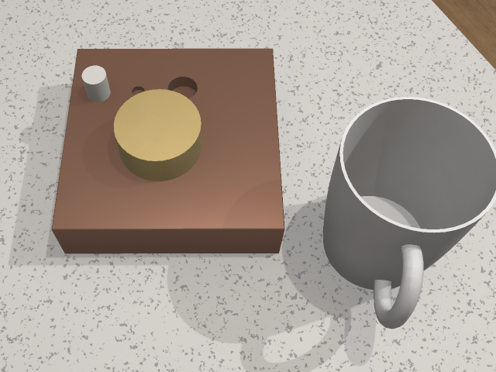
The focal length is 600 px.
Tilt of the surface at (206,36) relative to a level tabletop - 0°
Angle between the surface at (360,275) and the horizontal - 83°
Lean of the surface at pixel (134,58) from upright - 90°
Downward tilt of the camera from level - 61°
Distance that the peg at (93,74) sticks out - 2 cm
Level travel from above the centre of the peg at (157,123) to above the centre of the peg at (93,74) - 6 cm
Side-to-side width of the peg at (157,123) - 5 cm
